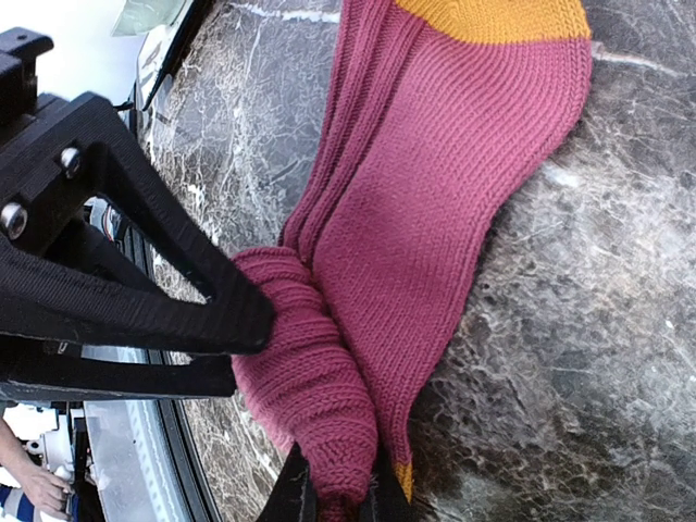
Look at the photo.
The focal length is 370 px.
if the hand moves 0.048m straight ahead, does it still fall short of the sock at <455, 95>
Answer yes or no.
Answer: no
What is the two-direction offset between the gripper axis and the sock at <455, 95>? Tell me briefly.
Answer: Move 0.027m right and 0.089m up.
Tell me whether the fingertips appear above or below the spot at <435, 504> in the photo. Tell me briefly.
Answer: In the photo, the fingertips are above the spot at <435, 504>.
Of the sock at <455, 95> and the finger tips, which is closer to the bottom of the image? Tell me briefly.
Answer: The finger tips are nearer the bottom of the image than the sock at <455, 95>.
